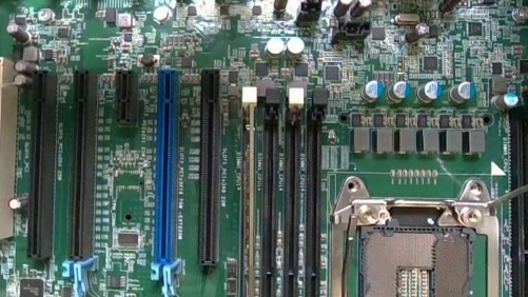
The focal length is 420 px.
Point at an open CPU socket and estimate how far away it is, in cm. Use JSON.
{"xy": [413, 284], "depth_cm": 19.2}
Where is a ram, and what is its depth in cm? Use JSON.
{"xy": [249, 214], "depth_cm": 19.1}
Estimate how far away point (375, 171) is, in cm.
19.6
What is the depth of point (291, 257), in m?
0.196
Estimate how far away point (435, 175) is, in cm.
19.4
